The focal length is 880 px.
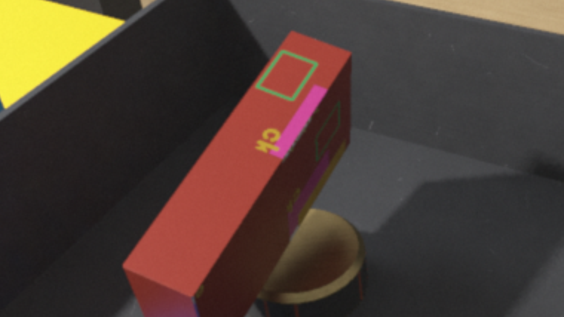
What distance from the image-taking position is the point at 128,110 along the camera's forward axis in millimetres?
654

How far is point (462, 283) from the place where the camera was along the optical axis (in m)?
0.558

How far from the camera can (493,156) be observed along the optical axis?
0.645 meters

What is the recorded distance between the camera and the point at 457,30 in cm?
59.9

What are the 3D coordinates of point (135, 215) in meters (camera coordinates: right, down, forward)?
(-0.105, 0.042, 0.654)

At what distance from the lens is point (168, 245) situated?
0.435m

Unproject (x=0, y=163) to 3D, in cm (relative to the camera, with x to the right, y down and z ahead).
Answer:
(-17.0, 0.4, 56.6)

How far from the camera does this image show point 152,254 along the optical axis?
433 millimetres

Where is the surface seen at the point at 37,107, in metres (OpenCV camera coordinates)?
(-0.152, -0.031, 0.581)

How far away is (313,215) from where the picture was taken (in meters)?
0.577

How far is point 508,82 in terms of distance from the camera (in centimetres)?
60.0

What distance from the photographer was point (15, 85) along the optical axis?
823mm
